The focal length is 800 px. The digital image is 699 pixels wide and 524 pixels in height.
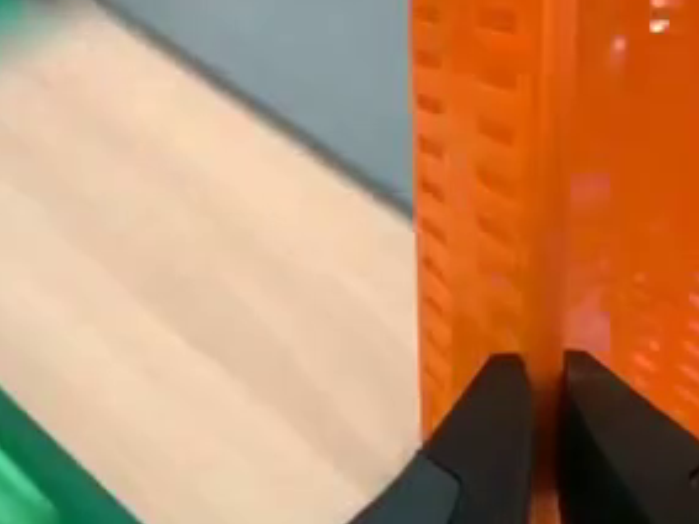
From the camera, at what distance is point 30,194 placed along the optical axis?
464 millimetres

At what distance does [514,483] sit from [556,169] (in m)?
0.04

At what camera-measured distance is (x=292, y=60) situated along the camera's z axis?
1.81 m

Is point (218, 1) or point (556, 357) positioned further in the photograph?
point (218, 1)

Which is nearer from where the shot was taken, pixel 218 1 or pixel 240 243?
pixel 240 243

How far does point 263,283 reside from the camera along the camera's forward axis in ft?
1.39

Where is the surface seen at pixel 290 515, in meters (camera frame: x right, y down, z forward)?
(-0.025, 0.111, 0.359)

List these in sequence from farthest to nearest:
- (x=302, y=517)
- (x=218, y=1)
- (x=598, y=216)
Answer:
(x=218, y=1) → (x=302, y=517) → (x=598, y=216)

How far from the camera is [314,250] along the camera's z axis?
17.04 inches

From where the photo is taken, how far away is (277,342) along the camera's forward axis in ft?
1.33

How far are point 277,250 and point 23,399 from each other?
0.455 ft

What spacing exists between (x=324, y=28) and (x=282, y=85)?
7.89 inches

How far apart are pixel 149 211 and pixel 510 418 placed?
1.295 feet

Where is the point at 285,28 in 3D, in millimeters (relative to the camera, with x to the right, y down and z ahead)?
(-142, -538, 1872)

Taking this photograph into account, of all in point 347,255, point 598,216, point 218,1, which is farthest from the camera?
point 218,1

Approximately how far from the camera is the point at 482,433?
78mm

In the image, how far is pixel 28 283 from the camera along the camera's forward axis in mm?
432

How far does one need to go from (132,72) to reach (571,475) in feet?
1.57

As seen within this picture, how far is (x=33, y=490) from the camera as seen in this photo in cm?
37.8

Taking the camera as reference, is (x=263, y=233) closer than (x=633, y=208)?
No

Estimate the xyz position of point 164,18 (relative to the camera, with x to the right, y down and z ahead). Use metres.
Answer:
(-0.422, -0.566, 1.919)

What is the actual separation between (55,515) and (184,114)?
0.23 m

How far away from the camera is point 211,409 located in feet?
1.28
